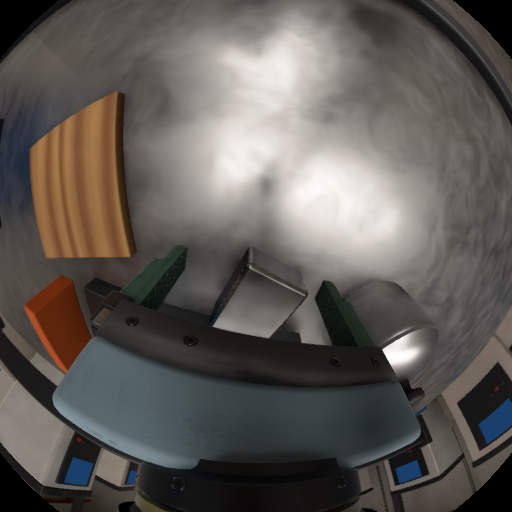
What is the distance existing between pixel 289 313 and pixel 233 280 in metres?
0.052

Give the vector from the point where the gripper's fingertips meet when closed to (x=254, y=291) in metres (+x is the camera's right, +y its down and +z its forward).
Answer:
(0.000, 0.011, -0.012)

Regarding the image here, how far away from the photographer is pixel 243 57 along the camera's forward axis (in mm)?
100

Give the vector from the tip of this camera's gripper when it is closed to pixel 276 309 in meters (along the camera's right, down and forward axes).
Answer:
(0.017, 0.027, -0.005)

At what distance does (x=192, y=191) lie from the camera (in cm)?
14.8

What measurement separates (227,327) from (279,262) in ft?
0.233

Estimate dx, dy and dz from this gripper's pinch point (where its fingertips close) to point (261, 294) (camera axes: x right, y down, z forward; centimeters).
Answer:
(0.5, 1.3, -1.1)

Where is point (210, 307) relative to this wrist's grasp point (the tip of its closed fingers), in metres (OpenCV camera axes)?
(-0.047, 0.039, 0.043)

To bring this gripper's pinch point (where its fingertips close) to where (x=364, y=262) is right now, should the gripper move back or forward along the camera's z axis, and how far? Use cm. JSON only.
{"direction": "forward", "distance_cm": 2.0}

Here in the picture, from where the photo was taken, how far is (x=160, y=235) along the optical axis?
16.3 centimetres

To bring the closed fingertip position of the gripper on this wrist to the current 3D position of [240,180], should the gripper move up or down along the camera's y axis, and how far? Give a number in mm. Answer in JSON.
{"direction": "up", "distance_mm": 74}

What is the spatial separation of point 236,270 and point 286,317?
56 mm

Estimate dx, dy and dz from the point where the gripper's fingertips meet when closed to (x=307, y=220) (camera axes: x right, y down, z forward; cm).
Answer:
(4.4, -4.5, 0.5)

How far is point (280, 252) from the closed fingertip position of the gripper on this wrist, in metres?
0.033

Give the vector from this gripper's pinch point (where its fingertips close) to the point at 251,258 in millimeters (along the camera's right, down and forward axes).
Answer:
(-2, -13, -11)

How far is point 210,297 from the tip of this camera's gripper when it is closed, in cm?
6.4

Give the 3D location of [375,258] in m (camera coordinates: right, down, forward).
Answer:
(0.120, 0.003, 0.170)

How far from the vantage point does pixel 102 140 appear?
0.112 metres

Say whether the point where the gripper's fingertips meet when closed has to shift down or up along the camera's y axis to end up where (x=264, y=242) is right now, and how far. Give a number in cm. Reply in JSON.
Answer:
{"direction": "up", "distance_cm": 2.6}

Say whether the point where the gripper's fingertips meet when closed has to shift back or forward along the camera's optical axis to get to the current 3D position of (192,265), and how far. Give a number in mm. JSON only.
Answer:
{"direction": "forward", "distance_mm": 23}
